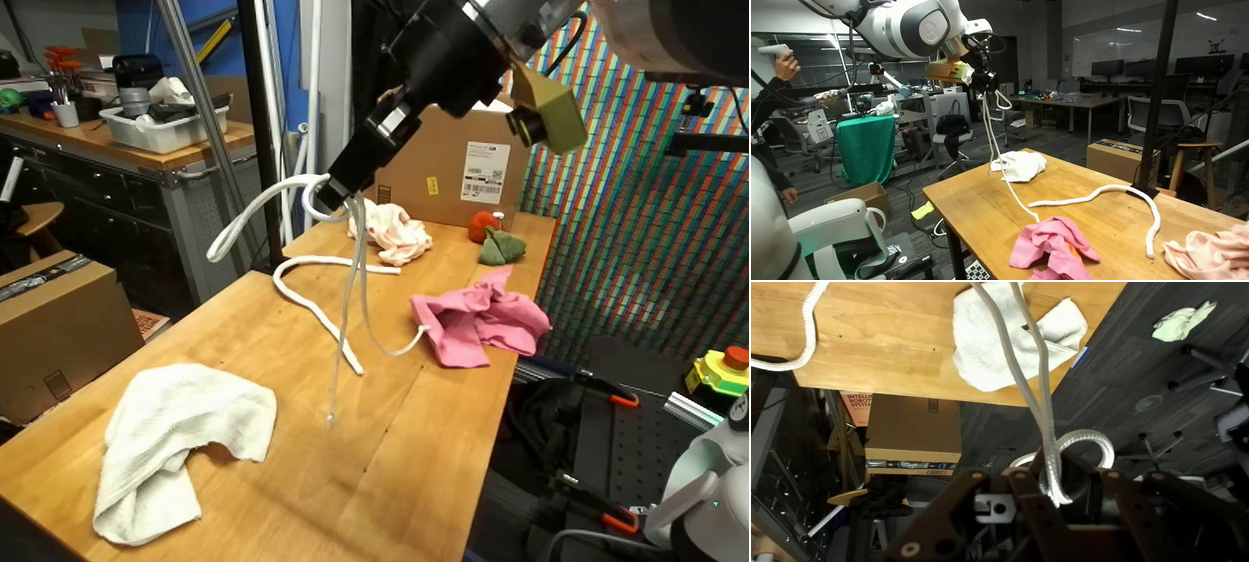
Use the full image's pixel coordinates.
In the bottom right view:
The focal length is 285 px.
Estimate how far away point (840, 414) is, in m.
1.70
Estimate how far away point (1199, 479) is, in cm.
380.6
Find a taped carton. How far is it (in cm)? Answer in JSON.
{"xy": [913, 426], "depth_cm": 105.5}
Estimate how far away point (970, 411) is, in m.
2.17
